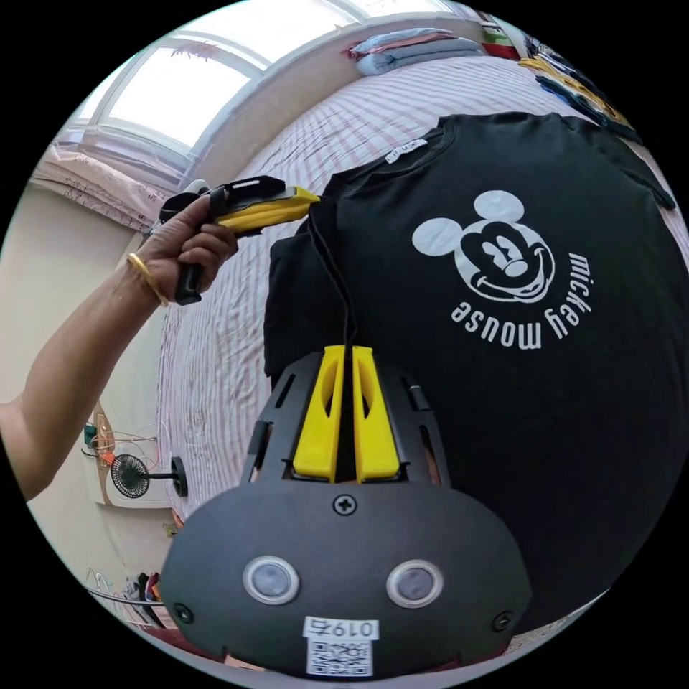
Say the depth of pixel (237, 301).
[A] 40 cm [B] 83 cm
Answer: [A] 40 cm
If I'm looking through this camera, how far away is pixel (480, 474)?
[A] 23 cm [B] 47 cm [C] 11 cm [D] 99 cm
Answer: [C] 11 cm
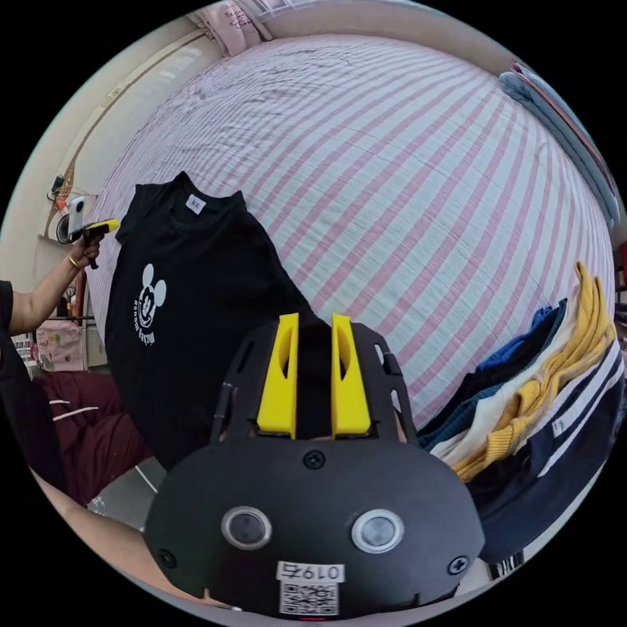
Say the depth of pixel (296, 243).
[A] 112 cm [B] 20 cm [C] 63 cm [D] 36 cm
Answer: [B] 20 cm
If I'm looking through this camera, how far away is pixel (307, 328)?
[A] 79 cm [B] 38 cm [C] 162 cm [D] 18 cm
Answer: [D] 18 cm
